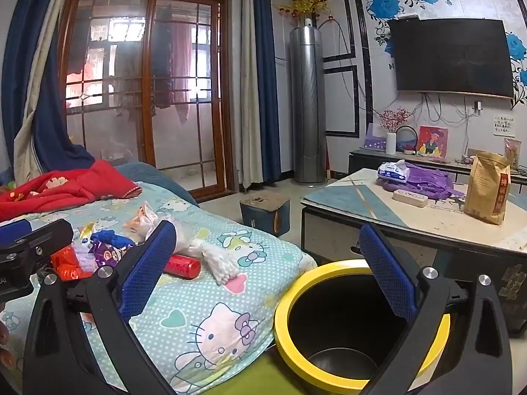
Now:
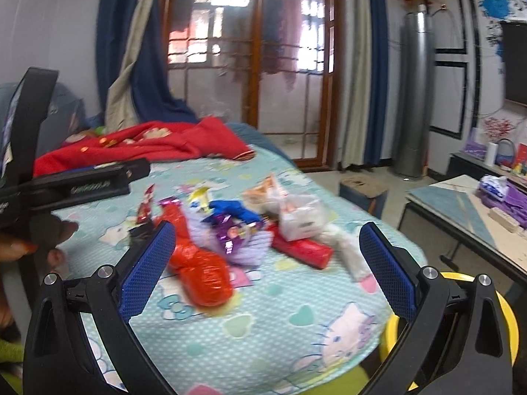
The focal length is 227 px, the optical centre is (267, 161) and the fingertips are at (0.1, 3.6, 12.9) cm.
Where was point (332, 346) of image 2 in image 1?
[208, 343]
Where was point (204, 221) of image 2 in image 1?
[90, 252]
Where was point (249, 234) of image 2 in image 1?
[121, 256]
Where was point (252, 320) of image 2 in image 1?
[133, 327]
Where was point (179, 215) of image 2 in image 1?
[69, 248]
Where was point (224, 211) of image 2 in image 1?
[97, 239]
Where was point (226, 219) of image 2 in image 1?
[99, 245]
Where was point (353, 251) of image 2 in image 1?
[213, 259]
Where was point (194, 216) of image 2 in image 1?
[84, 249]
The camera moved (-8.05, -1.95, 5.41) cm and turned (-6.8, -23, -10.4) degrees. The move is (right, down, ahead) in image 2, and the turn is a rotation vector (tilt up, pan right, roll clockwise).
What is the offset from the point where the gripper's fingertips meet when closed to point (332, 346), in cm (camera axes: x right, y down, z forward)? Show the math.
In image 1: (208, 343)
Lens distortion: too large to triangulate
Depth by eye ~ 16.2 cm
Right of the camera ~ 6.4 cm
Down from the camera ~ 18.3 cm
From the fingertips = (right, down, depth) - fingertips = (6.4, 18.3, 16.2) - (0.1, 3.6, 12.9) = (6.3, 14.7, 3.3) cm
Would the fingertips close on that exact spot? no
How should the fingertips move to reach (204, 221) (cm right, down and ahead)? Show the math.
In image 1: (90, 252)
Lens distortion: too large to triangulate
Depth by eye ~ 29.2 cm
Right of the camera ~ -8.6 cm
Down from the camera ~ 8.1 cm
From the fingertips = (right, down, depth) - fingertips = (-8.6, 8.1, 29.2) - (0.1, 3.6, 12.9) = (-8.7, 4.5, 16.3) cm
Would the fingertips close on that exact spot? no
